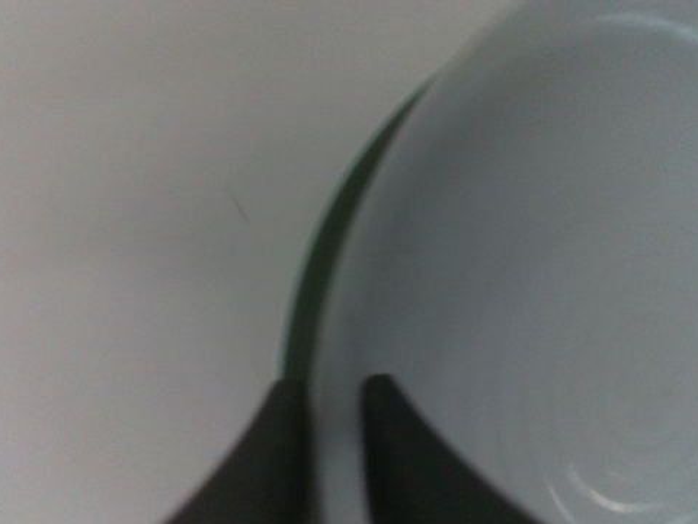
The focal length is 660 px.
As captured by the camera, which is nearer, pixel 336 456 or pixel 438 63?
pixel 336 456

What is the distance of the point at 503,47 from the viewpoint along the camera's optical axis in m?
0.180

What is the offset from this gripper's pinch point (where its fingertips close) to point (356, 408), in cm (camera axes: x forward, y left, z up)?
(3.6, -0.3, -0.3)

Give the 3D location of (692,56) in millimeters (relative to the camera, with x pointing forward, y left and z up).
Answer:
(180, -91, 55)

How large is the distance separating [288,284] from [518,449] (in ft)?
0.232

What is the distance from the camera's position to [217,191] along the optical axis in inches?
6.81

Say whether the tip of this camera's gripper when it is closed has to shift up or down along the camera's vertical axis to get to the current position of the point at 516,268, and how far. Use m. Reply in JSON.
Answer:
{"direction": "up", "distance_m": 0.030}

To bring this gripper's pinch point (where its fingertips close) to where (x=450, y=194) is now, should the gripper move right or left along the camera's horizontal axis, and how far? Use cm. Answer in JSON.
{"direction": "right", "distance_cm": 2.7}

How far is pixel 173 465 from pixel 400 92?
11.9cm

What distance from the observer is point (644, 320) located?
17.8cm

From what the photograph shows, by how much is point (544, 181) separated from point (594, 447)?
69 millimetres

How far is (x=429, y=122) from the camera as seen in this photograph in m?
0.173

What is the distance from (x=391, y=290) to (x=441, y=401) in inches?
1.14

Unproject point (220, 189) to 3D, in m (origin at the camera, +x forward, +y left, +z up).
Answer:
(0.173, 0.034, 0.019)

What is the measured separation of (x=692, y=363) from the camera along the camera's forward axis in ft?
0.601

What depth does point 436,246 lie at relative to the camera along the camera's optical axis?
165 mm

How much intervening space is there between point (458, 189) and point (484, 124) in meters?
0.018

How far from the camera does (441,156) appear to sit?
0.555 ft

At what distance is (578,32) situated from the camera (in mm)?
173

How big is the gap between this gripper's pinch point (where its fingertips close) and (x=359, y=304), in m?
0.048

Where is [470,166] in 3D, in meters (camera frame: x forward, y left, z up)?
(0.167, -0.030, 0.024)

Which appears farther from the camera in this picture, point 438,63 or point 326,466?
point 438,63

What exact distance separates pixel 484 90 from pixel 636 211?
50 millimetres

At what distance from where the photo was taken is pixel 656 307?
179 mm
